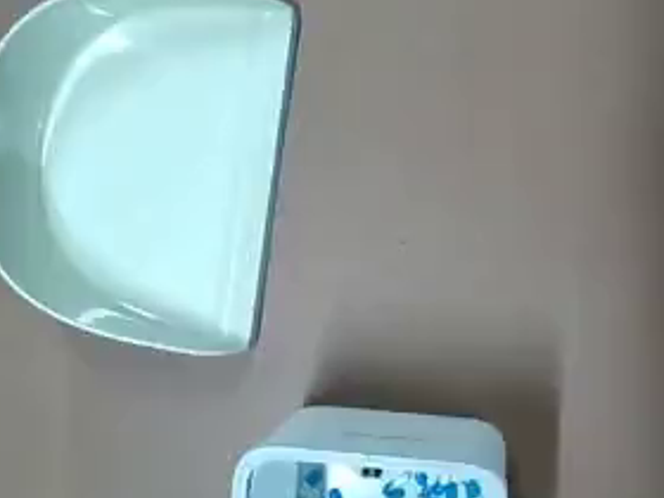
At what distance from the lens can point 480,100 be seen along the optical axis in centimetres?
58.2

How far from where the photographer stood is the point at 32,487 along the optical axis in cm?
66.2

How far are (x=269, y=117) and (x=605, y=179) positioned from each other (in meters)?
0.22

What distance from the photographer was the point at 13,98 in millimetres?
630

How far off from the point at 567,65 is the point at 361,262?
0.18 m

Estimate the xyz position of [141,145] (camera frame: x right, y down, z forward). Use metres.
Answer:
(-0.122, -0.067, 0.630)

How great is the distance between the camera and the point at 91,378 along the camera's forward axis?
2.126 ft

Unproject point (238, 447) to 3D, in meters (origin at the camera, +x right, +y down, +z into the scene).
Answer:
(-0.061, 0.133, 0.630)

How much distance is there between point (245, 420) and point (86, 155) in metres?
0.20

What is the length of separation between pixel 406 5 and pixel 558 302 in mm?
213

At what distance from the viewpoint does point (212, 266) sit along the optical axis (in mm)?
625

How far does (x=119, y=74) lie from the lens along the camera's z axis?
0.63 m

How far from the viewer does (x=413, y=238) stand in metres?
0.60

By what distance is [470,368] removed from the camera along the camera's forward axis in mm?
594

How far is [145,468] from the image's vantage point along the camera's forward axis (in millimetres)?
644

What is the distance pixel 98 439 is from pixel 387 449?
0.24m

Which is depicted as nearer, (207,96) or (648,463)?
(648,463)

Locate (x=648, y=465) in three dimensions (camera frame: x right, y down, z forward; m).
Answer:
(0.206, 0.142, 0.574)

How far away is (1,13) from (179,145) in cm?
14.7
